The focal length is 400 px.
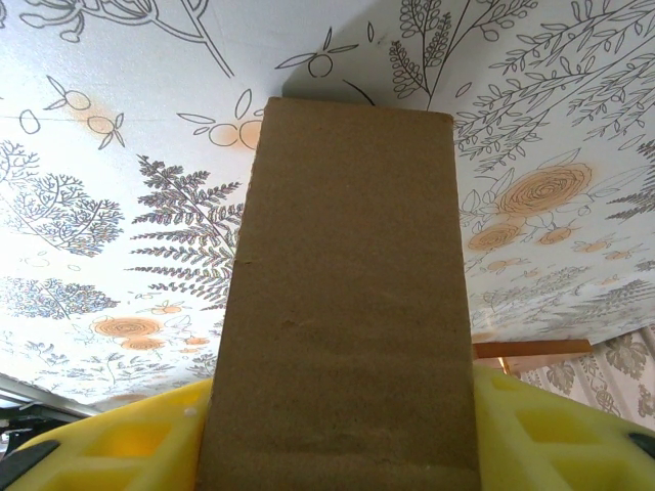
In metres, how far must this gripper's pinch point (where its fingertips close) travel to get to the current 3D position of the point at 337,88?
0.080

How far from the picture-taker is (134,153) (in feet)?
0.401

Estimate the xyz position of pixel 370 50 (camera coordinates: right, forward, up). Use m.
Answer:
(0.010, 0.102, 0.050)

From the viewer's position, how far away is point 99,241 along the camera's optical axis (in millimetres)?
163

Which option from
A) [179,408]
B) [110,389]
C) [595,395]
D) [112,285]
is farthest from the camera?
[595,395]

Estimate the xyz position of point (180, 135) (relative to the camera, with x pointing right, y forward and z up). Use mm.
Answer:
(-45, 118, 33)

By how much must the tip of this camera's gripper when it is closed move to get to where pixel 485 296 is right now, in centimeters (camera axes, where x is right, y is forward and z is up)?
(11.5, 20.7, -0.3)

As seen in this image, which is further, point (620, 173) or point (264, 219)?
point (620, 173)

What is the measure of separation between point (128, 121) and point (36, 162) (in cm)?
3.5

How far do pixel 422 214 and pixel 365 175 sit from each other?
0.016 metres

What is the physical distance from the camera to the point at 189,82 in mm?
102

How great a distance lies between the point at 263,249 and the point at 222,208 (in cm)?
7.4

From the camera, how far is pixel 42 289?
19.4 centimetres

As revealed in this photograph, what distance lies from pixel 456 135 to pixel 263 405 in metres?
0.106

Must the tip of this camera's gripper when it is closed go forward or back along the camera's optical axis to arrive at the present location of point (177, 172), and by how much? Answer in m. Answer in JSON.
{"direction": "forward", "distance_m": 0.038}

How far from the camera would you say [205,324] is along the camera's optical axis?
271mm

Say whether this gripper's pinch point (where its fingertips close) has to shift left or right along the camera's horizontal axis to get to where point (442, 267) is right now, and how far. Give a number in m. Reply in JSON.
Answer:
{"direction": "right", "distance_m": 0.023}

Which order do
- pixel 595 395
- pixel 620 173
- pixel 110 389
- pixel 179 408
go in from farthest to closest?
pixel 595 395 → pixel 110 389 → pixel 620 173 → pixel 179 408

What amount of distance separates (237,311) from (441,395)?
44 mm

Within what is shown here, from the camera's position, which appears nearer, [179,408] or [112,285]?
[179,408]

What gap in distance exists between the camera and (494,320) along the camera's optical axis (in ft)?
1.227

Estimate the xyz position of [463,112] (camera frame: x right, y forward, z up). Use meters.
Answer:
(0.042, 0.126, 0.043)

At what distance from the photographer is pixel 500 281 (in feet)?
0.905

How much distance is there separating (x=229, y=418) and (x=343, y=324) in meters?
0.028

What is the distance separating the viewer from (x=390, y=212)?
0.092m

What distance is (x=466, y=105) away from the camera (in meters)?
0.123

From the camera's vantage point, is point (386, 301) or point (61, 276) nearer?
point (386, 301)
